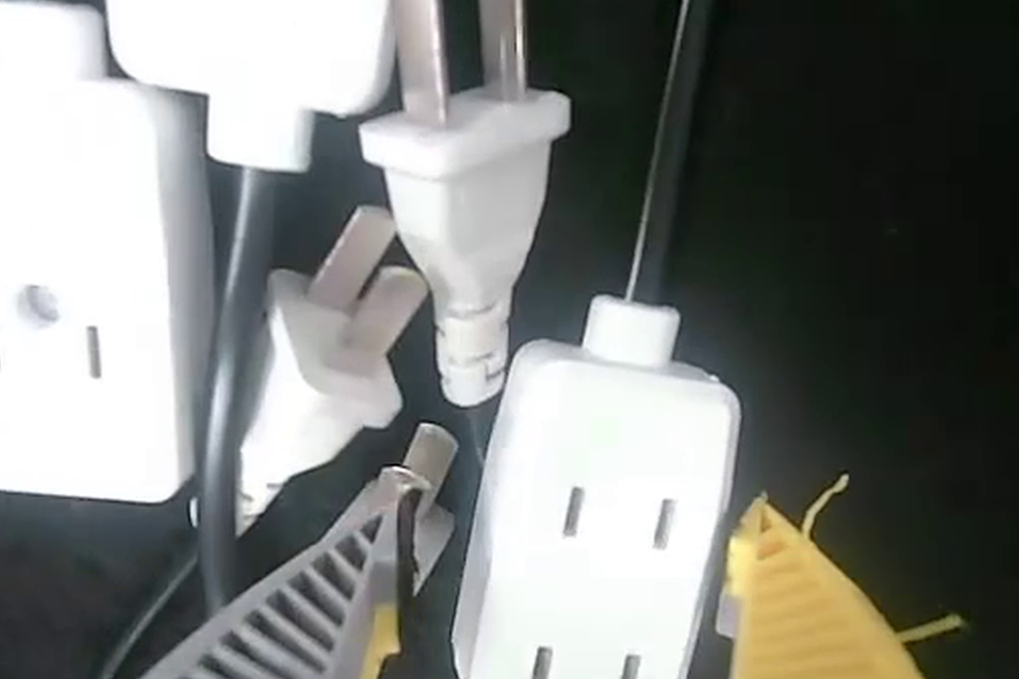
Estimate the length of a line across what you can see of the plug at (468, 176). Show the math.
True size ≈ 2.1 cm
Edge pixels: (364, 150), (544, 196)
Size in pixels = √((544 − 364)² + (196 − 150)²) = 186 px
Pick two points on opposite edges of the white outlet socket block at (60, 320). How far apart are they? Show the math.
True size ≈ 5.2 cm
Edge pixels: (51, 5), (65, 495)
Size in pixels = √((65 − 51)² + (495 − 5)²) = 490 px
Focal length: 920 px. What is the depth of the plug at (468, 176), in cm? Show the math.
Distance = focal length × true size / size in pixels = 920 × 2.1 / 186 = 10.4 cm
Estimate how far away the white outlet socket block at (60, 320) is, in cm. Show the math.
Distance = focal length × true size / size in pixels = 920 × 5.2 / 490 = 9.8 cm
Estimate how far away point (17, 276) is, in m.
0.10
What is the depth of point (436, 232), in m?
0.10
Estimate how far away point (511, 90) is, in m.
0.10
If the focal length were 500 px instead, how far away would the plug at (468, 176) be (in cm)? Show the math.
Distance = focal length × true size / size in pixels = 500 × 2.1 / 186 = 5.6 cm
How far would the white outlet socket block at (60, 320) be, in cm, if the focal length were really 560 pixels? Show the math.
Distance = focal length × true size / size in pixels = 560 × 5.2 / 490 = 5.9 cm
